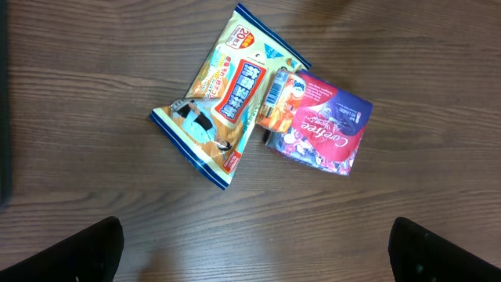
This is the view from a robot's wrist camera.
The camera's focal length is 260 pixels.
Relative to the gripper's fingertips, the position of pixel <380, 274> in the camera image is lower.
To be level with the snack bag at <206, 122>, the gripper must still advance 9.5in.
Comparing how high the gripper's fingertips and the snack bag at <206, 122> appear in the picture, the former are lower.
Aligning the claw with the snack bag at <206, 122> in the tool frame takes 2.3in left and 2.1in down.
